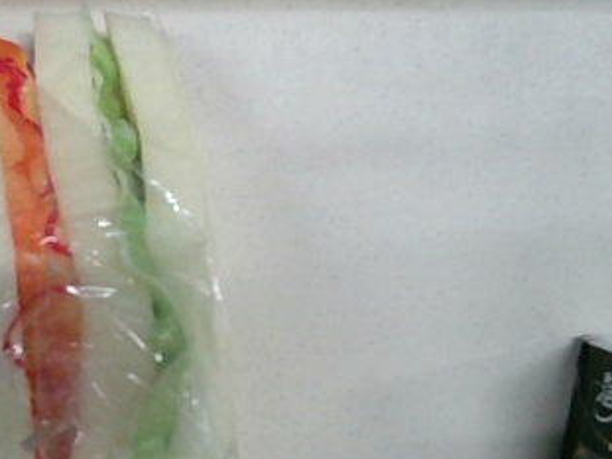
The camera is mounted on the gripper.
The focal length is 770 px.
Prompt: From the camera, how far is the wrapped triangle sandwich at pixel (81, 367)?
Response: 116 millimeters

Prompt: From the camera, how far is pixel (144, 172)?
Response: 136 millimeters

Prompt: From the camera, how far is pixel (46, 276)?
Response: 121 millimeters

Prompt: From the camera, how far is pixel (44, 341)?
Response: 116 millimeters

